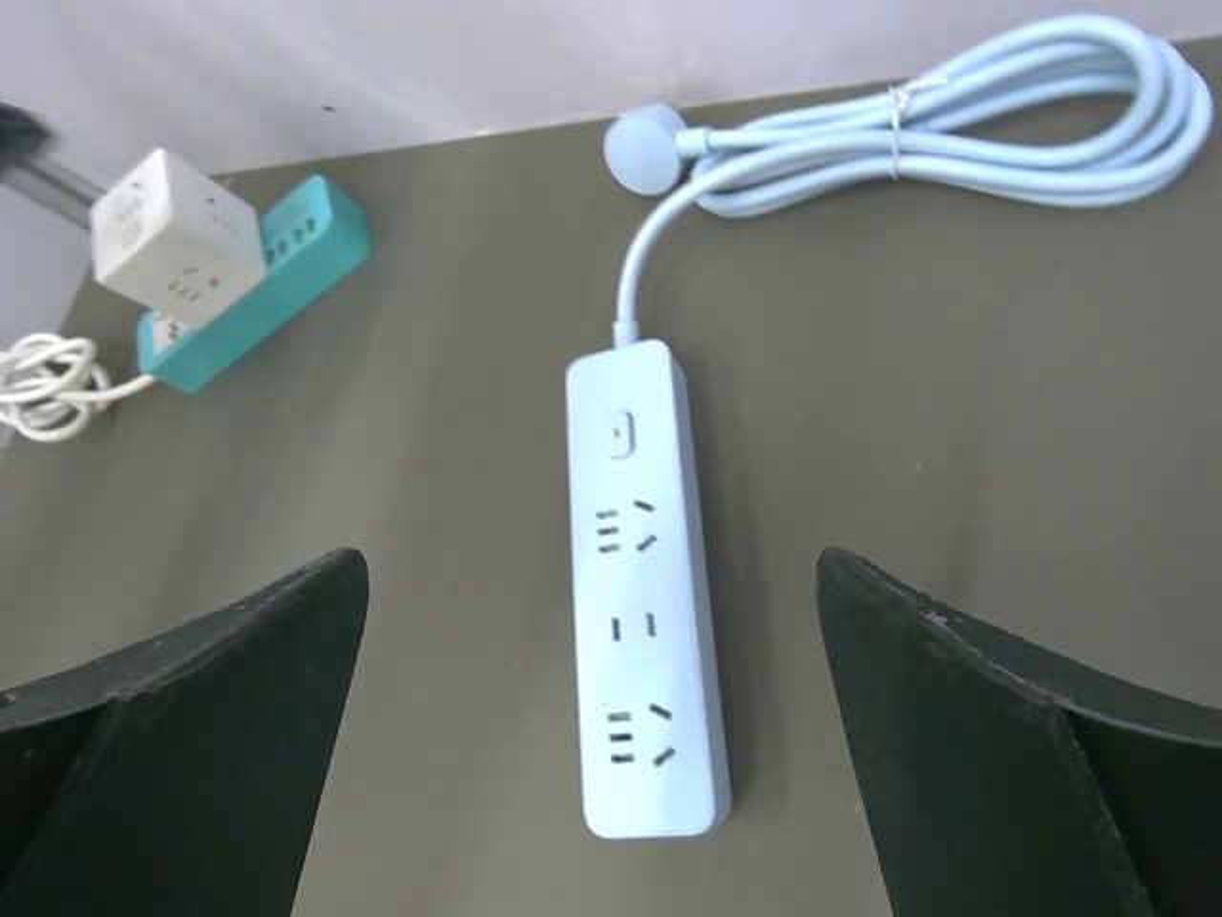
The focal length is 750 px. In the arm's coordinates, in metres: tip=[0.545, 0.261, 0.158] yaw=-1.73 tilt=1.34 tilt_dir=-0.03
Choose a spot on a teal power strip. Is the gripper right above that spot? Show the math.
Teal power strip: at (316, 234)
Spot straight below the gripper: (767, 669)
Gap right in the picture ≈ -0.219 m
Gap up in the picture ≈ 0.240 m
Picture right, in the arm's axes = (cos(yaw), sin(yaw)) = (cos(-1.73), sin(-1.73)) = (-0.159, -0.987)
Picture up, in the arm's axes = (-sin(yaw), cos(yaw)) = (0.987, -0.159)
Move = gap right * picture right + gap up * picture up = -0.219 * (-0.159, -0.987) + 0.240 * (0.987, -0.159) = (0.272, 0.178) m
New position = tip + move = (0.545, 0.261) + (0.272, 0.178) = (0.817, 0.439) m
Distance to move = sqrt(0.272^2 + 0.178^2) = 0.325 m
Lined up (within 0.02 m)? 0.325 >= 0.02, so no
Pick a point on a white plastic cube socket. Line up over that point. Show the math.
White plastic cube socket: at (176, 237)
Spot straight below the gripper: (767, 669)
Gap right in the picture ≈ -0.261 m
Gap up in the picture ≈ 0.216 m
Picture right, in the arm's axes = (cos(yaw), sin(yaw)) = (cos(-1.73), sin(-1.73)) = (-0.159, -0.987)
Picture up, in the arm's axes = (-sin(yaw), cos(yaw)) = (0.987, -0.159)
Move = gap right * picture right + gap up * picture up = -0.261 * (-0.159, -0.987) + 0.216 * (0.987, -0.159) = (0.255, 0.223) m
New position = tip + move = (0.545, 0.261) + (0.255, 0.223) = (0.800, 0.484) m
Distance to move = sqrt(0.255^2 + 0.223^2) = 0.339 m
Lined up to begin with (within 0.02 m)? 0.339 >= 0.02, so no
